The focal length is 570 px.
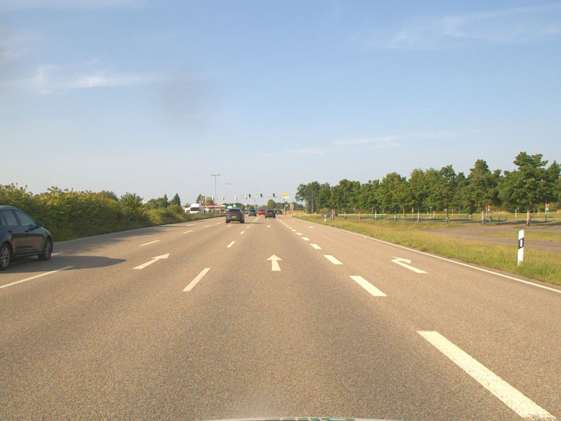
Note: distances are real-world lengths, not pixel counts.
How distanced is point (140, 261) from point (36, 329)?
913cm

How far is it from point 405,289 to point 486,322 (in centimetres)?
311

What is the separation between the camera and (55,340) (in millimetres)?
6594

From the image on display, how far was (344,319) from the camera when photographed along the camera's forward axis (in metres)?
8.07

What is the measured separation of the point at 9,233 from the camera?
13.7 metres

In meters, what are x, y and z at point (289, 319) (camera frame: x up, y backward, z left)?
(-1.46, -7.94, -0.12)

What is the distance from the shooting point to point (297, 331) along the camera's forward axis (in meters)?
7.16

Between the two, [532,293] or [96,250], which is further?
[96,250]

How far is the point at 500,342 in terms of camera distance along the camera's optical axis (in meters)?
6.74

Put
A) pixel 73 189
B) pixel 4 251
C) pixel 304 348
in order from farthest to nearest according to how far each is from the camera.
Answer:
pixel 73 189, pixel 4 251, pixel 304 348

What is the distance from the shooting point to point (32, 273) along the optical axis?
42.9ft

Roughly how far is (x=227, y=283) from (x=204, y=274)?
153 centimetres

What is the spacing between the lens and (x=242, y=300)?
9.42 metres

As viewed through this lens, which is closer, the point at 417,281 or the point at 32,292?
the point at 32,292

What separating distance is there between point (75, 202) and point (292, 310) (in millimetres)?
23761

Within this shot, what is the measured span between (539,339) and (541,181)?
207 ft

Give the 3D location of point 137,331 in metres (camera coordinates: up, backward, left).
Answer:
(-1.43, -7.03, 1.78)

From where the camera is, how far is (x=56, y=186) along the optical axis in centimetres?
2953

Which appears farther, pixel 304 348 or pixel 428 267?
pixel 428 267

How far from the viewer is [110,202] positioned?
38079 mm

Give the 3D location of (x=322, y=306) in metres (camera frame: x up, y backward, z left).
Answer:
(-1.46, -9.09, -0.68)

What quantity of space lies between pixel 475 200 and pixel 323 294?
6818 centimetres

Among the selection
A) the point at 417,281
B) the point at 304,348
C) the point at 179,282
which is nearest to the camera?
the point at 304,348
